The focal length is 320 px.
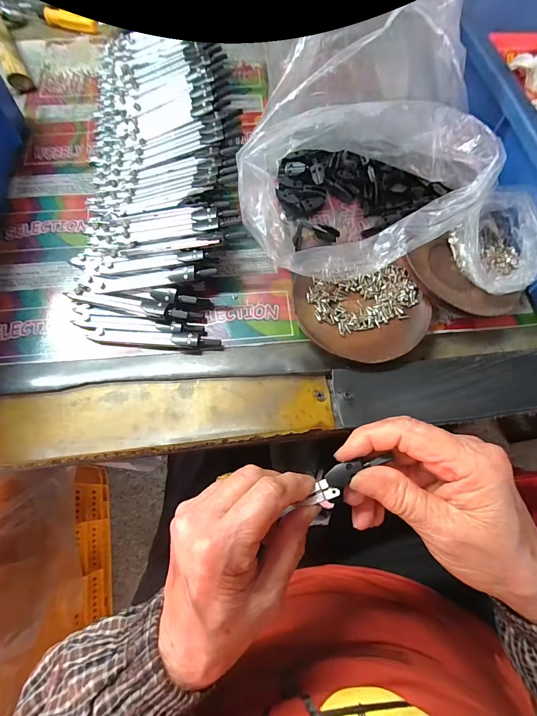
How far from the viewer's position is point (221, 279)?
12.02 inches

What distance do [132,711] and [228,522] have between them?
0.340 ft

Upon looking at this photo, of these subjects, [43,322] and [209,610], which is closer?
[209,610]

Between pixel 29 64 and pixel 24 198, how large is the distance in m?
0.225

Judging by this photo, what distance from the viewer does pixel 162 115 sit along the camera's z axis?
34.2 cm

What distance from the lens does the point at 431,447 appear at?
0.169m

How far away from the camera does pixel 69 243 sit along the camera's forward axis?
1.039 ft

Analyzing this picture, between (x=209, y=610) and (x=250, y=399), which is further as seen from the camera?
(x=250, y=399)

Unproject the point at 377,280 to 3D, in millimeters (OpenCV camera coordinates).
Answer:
(97, -68, 296)

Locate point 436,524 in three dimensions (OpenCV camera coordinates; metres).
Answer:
(0.087, 0.087, 0.165)

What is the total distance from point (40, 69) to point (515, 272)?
583 mm

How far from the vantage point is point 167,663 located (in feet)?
0.498

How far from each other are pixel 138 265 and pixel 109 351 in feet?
0.263

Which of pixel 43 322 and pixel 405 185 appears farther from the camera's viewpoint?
pixel 405 185

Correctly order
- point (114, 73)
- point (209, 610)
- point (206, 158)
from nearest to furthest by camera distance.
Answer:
point (209, 610) → point (206, 158) → point (114, 73)

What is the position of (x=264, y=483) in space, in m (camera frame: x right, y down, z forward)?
(-0.002, 0.067, 0.169)

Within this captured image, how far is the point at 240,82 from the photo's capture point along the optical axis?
0.412m

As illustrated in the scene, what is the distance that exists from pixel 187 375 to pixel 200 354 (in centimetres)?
2.3

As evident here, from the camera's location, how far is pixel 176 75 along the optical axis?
14.11 inches

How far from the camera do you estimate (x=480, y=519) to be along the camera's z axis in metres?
0.159

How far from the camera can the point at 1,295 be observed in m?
0.295

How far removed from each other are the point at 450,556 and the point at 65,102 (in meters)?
0.578

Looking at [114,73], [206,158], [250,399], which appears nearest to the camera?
[250,399]
